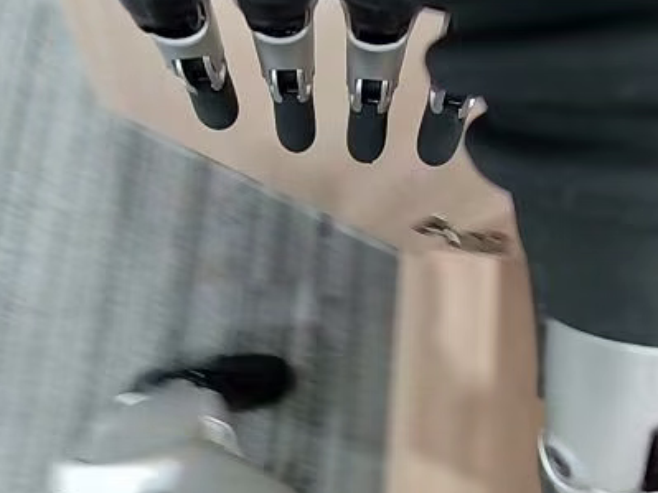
Find the distance between the spot at (131,139) and the camera.
[A] 0.65 m
[B] 0.43 m
Answer:
A
How far is the spot at (221,350) away from the spot at (424,432)?
[A] 0.54 m
[B] 0.27 m
[C] 0.38 m
Answer:
B
The spot at (131,139) to the spot at (259,259), how far?
[A] 0.21 m
[B] 0.13 m
Answer:
A
If I drew a straight line from the spot at (576,193) to the spot at (253,368), how long would it be?
[A] 0.60 m
[B] 1.31 m
[C] 0.27 m
[D] 2.86 m
Answer:
A
What distance separates the spot at (576,193) from the camera? A rough figure will do.
Answer:
0.05 m
Give me the depth of the spot at (253,368).
[A] 0.62 m
[B] 1.36 m
Answer:
A
At what distance from the camera does the spot at (259,259) appear?
[A] 1.12 m
[B] 0.66 m
[C] 1.90 m
Answer:
B
Estimate depth: the spot at (424,432).
[A] 0.61 m
[B] 1.19 m
Answer:
A
